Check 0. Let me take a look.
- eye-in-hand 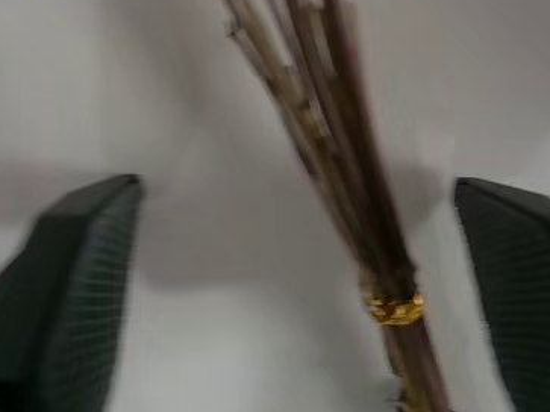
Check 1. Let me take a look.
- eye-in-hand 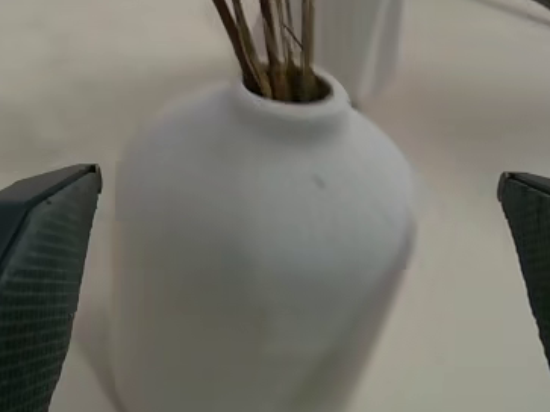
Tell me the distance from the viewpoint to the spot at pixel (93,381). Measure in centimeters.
Maybe 17.2 centimetres.
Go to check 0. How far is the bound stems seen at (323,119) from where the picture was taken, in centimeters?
About 9.0 centimetres from the camera.
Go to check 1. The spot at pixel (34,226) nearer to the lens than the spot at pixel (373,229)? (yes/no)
Yes.
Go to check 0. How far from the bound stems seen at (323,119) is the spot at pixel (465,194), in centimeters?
The distance is about 2.7 centimetres.
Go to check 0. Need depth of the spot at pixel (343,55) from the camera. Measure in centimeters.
It's roughly 8.7 centimetres from the lens.
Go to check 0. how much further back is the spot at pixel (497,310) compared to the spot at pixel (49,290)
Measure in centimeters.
Roughly 2.3 centimetres.
